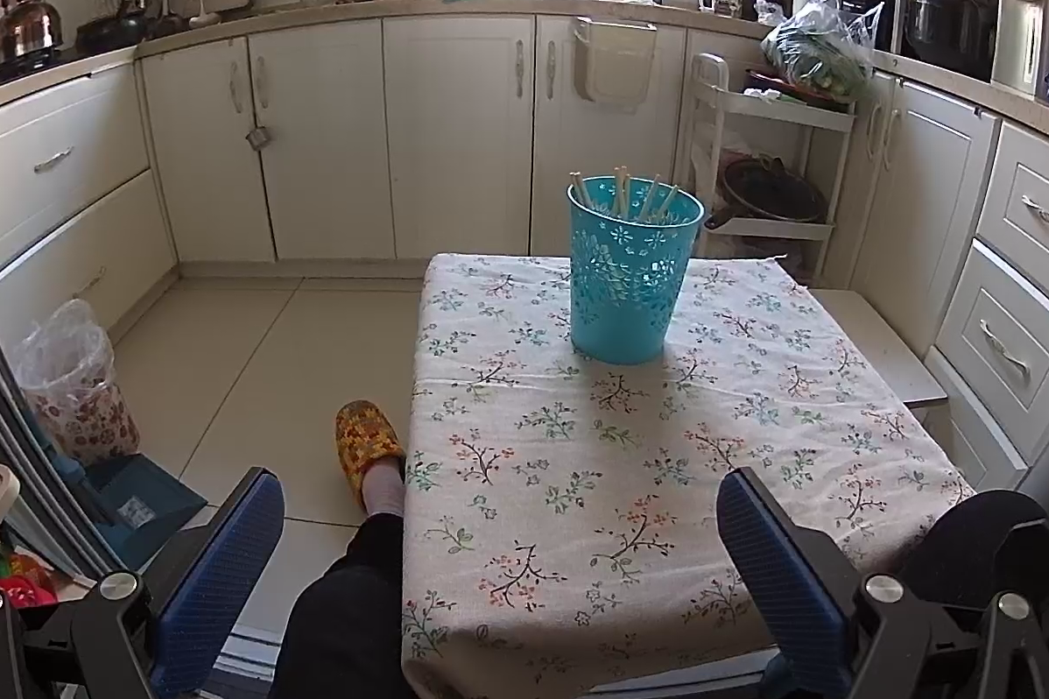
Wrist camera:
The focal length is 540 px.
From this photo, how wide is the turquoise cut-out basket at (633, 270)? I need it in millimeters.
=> roughly 110 mm
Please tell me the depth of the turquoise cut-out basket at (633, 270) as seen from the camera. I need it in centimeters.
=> Estimated at 46.8 cm.
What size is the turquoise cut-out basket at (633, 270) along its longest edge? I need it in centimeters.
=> It comes to about 19.8 cm.
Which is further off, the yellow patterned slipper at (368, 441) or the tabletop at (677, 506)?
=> I'd go with the yellow patterned slipper.
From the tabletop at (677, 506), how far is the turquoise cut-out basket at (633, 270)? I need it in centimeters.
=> About 20.8 cm.
